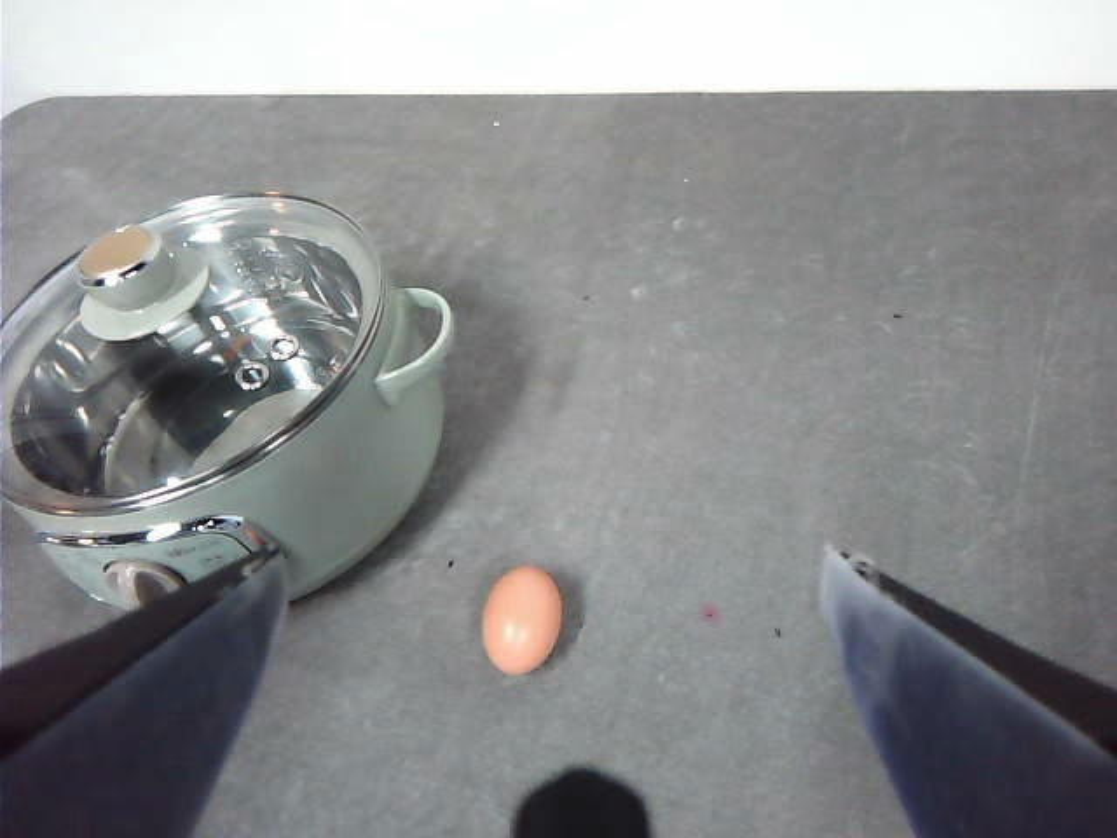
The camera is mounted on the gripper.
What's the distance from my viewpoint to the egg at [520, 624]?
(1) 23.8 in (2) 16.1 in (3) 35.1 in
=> 2
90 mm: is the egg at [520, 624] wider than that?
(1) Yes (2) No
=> 2
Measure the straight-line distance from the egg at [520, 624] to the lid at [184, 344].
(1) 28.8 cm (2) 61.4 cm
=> 1
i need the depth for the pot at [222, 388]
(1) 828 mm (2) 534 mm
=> 2
